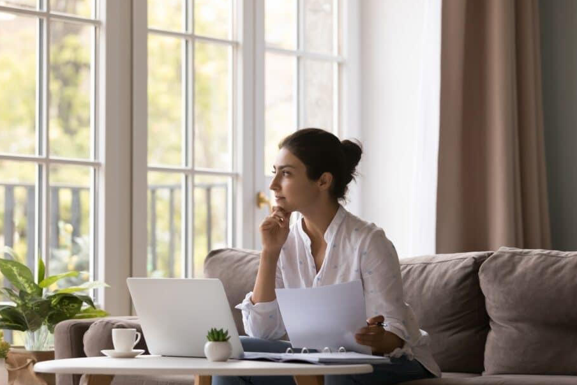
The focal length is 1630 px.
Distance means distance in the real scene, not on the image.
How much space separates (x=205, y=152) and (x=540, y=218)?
1.49 meters

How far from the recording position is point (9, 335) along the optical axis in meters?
6.04

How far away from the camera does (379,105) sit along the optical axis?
794 cm

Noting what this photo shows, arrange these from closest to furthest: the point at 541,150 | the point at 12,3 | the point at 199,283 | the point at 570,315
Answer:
the point at 199,283
the point at 570,315
the point at 12,3
the point at 541,150

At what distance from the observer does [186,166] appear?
6807 mm

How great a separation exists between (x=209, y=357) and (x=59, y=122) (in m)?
3.13

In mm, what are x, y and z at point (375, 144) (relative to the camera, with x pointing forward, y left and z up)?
(7945, -426, 234)

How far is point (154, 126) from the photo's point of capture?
667cm

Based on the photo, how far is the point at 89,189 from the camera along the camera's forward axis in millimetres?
6387

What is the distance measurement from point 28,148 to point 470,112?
6.89ft

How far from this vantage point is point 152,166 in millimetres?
6575

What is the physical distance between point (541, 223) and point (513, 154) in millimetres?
353

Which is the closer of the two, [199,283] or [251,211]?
[199,283]

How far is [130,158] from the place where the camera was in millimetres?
6510

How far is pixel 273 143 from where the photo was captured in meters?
7.44

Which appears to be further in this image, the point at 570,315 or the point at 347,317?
the point at 570,315

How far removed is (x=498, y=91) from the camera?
700 centimetres

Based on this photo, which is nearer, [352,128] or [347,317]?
[347,317]

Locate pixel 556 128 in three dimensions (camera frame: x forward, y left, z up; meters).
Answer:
(7.24, -1.19, 0.28)

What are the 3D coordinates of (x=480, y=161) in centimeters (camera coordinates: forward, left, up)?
(716, -84, 13)

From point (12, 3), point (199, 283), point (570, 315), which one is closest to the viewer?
point (199, 283)

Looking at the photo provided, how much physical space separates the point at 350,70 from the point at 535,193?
1378 mm

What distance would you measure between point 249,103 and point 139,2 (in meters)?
0.84
